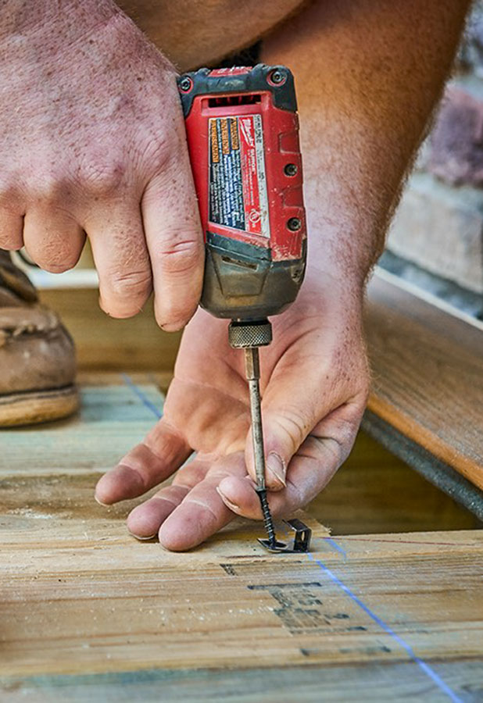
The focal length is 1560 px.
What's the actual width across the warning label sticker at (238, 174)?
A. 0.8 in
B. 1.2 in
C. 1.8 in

B.

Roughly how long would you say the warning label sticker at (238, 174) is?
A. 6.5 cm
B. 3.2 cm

A.

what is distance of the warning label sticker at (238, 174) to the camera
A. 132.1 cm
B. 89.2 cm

B.

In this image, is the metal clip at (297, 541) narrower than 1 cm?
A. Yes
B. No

B.

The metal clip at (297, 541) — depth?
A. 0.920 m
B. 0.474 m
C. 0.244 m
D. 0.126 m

A.

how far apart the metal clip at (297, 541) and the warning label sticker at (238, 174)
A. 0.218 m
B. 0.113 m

A.

